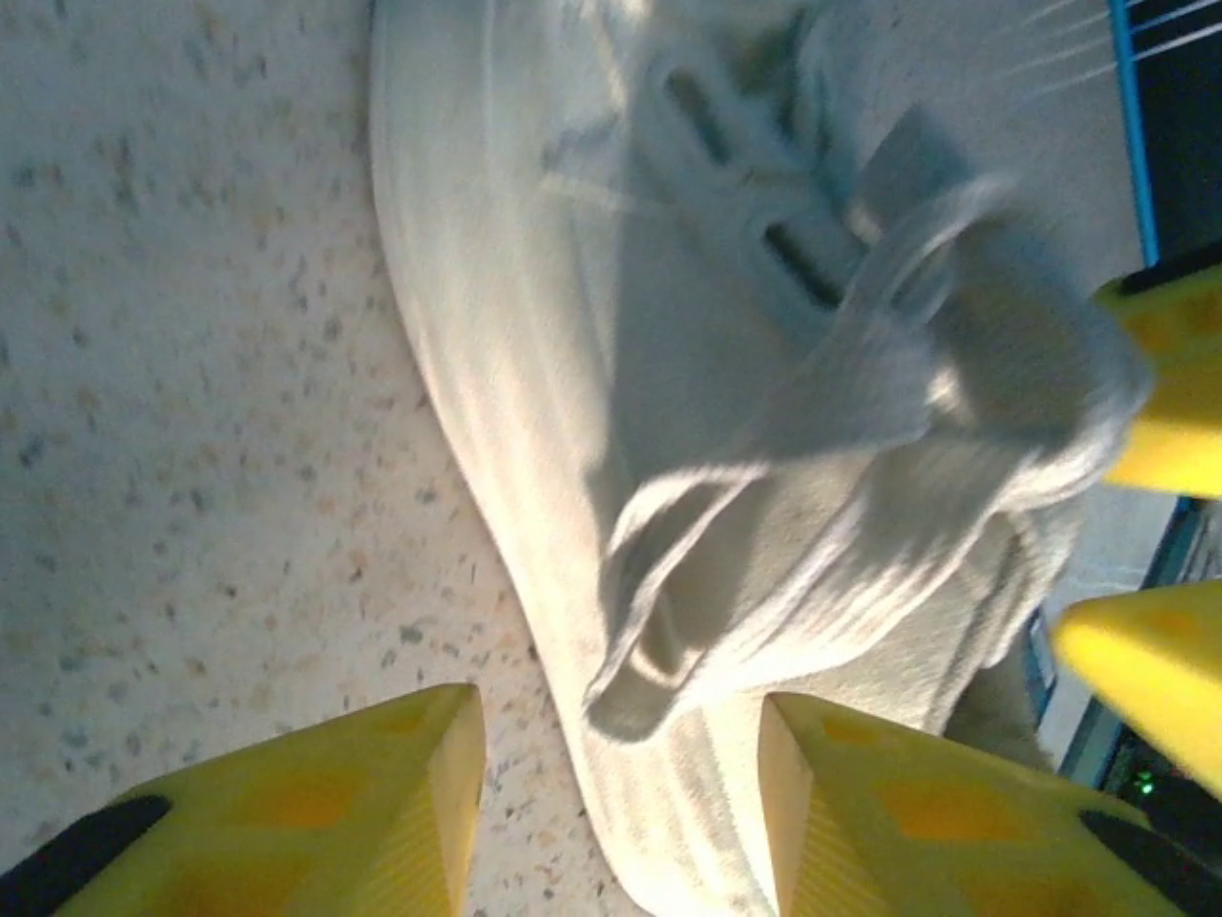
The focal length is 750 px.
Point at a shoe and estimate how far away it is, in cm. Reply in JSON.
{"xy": [783, 421], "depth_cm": 9.7}
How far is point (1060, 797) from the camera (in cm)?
6.5
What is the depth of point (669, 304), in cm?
12.2
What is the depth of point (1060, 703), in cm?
37.5
